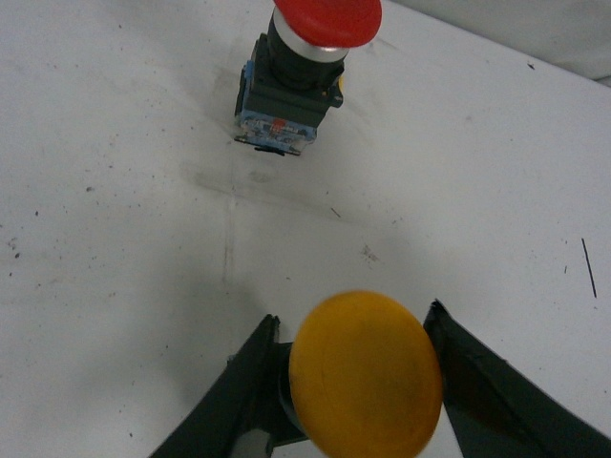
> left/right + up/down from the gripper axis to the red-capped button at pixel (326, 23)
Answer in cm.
left by 0.2; up by 6.8
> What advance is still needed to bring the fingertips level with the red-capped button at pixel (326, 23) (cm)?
5.6
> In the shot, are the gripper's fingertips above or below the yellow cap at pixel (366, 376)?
above
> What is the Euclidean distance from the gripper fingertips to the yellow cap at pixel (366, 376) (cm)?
2.5
